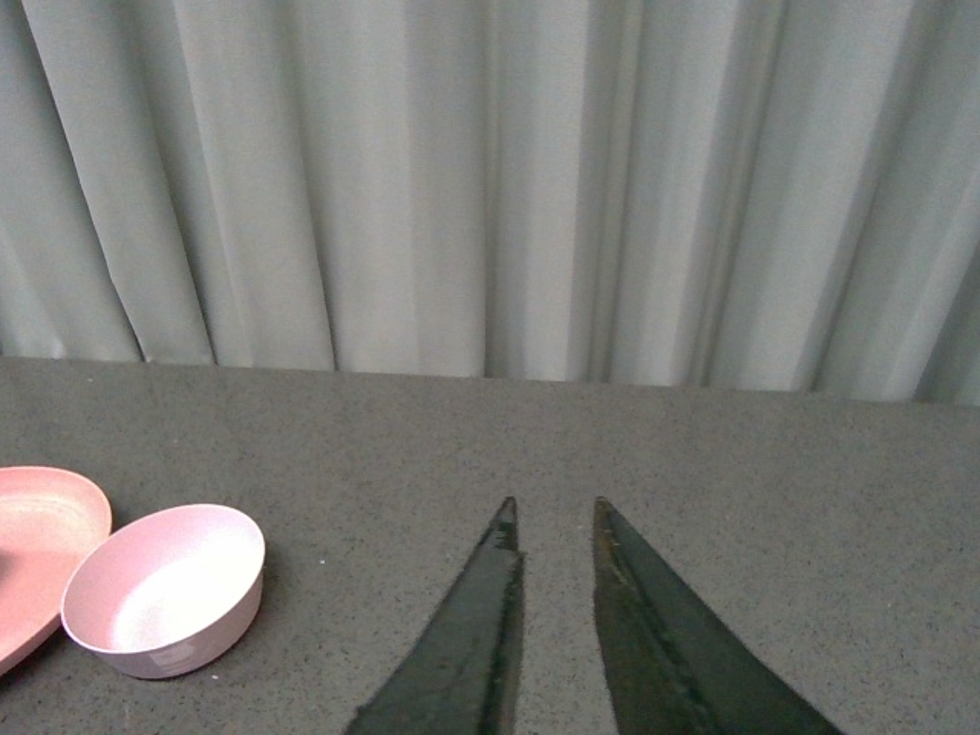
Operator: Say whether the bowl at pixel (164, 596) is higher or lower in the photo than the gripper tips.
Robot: Lower.
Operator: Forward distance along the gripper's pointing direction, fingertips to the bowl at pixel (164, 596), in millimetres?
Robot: Approx. 217 millimetres.
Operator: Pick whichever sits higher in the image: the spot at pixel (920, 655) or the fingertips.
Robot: The fingertips.
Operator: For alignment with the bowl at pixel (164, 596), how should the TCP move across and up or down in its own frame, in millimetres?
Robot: Left 241 millimetres, down 282 millimetres.
